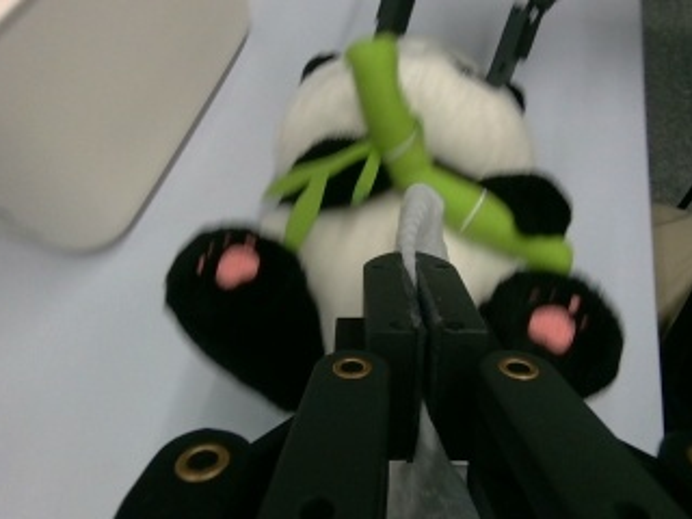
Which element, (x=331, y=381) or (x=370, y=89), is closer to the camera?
(x=331, y=381)

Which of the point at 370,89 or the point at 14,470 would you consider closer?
the point at 370,89

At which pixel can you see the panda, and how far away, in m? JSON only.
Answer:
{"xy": [446, 120], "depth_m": 0.194}

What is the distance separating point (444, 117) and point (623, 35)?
0.896 ft

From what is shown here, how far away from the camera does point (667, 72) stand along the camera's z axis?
47.27 inches

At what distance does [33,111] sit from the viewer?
22.0 centimetres

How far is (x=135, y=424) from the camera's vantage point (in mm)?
265

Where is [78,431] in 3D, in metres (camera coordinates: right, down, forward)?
(-0.149, 0.096, 0.266)

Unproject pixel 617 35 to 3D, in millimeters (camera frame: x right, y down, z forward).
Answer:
(216, -178, 362)

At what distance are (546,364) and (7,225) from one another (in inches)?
12.81

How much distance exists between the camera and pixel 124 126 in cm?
28.1

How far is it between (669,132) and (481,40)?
1029 millimetres

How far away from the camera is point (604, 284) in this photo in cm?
27.7

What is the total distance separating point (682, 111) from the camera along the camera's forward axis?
3.755ft

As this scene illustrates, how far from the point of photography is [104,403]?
0.891 ft

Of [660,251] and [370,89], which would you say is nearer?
[370,89]

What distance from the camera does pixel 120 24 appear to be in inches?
9.92

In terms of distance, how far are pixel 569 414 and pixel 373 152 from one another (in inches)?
5.46
